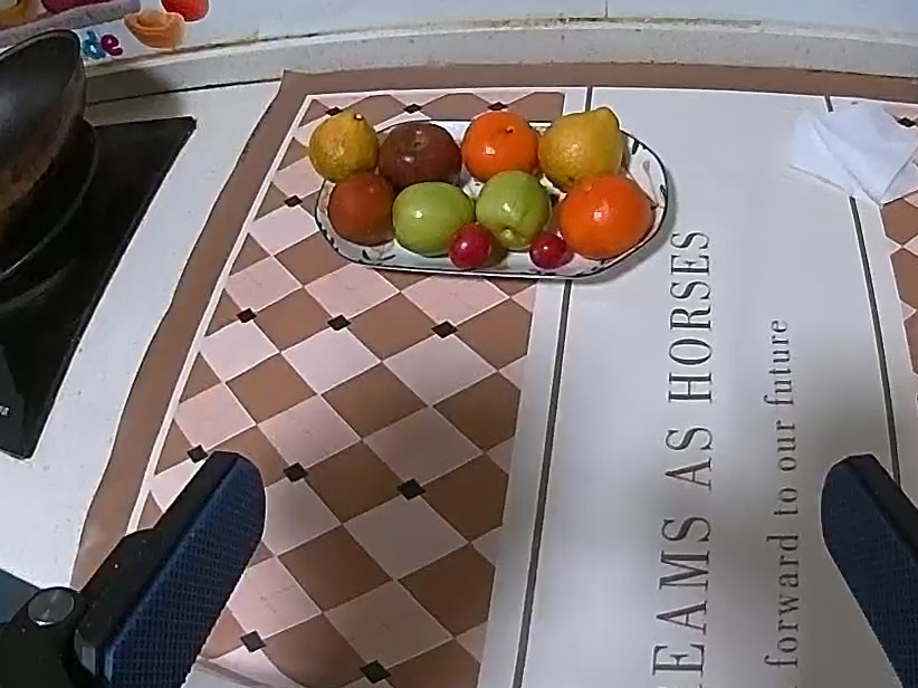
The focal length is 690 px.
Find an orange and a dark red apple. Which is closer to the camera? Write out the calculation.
Orange: at (604, 215), depth ≈ 46.3 cm
Dark red apple: at (420, 151), depth ≈ 51.3 cm
Comparison: 46.3 < 51.3
Closer: orange
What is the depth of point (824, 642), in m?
0.33
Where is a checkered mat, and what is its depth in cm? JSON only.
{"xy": [367, 399], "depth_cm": 45.8}
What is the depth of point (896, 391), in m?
0.42
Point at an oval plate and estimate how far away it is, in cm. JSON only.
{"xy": [652, 173], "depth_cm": 52.3}
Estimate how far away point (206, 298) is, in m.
0.53
